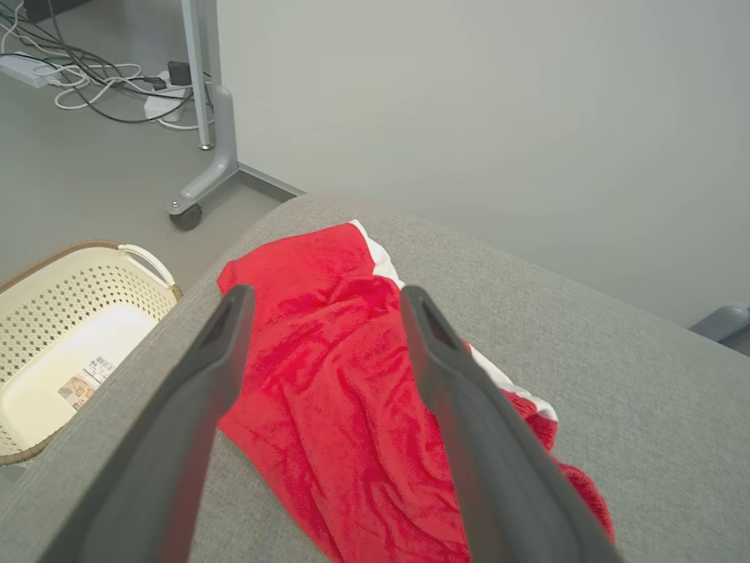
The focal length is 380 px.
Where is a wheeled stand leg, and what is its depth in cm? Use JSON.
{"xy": [185, 206], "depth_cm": 81.7}
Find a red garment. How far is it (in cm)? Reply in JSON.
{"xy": [330, 424], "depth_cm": 22.3}
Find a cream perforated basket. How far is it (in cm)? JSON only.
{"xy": [56, 325], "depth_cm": 59.5}
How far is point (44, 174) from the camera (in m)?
0.937
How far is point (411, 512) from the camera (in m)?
0.197
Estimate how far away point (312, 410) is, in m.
0.225
